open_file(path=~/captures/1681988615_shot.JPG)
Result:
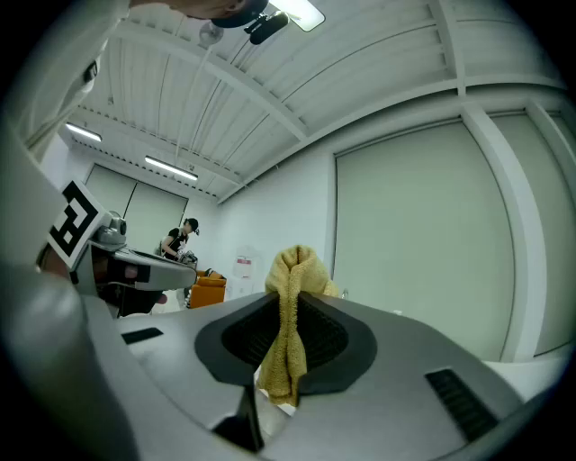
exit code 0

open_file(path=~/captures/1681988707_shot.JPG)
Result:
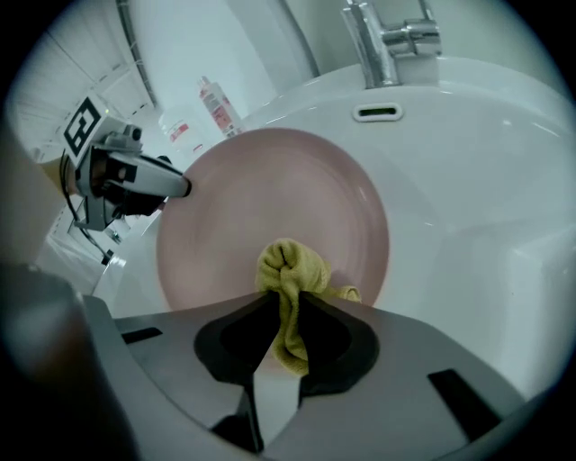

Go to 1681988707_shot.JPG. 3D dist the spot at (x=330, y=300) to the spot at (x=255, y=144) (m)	0.18
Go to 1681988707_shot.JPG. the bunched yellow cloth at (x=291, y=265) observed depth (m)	0.11
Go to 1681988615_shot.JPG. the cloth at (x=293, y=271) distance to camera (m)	0.11
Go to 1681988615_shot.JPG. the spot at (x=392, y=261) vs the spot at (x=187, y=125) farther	spot at (x=187, y=125)
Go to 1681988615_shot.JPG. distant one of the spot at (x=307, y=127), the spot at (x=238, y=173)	spot at (x=238, y=173)
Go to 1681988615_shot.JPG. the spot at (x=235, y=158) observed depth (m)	2.43
